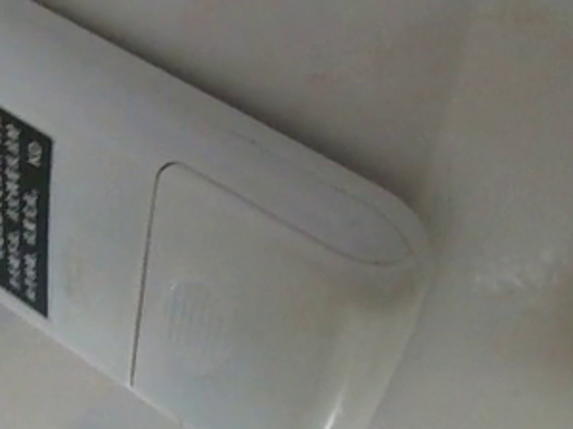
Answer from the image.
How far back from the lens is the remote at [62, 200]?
The depth is 10.7 centimeters.
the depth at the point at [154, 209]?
That's 9.9 centimeters.
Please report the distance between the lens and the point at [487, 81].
8.6 centimeters or so.
